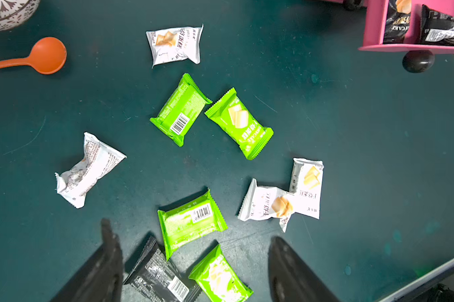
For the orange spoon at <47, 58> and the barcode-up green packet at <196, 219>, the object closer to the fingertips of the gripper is the barcode-up green packet.
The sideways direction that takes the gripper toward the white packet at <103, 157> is left.
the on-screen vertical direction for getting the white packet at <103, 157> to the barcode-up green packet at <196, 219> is down
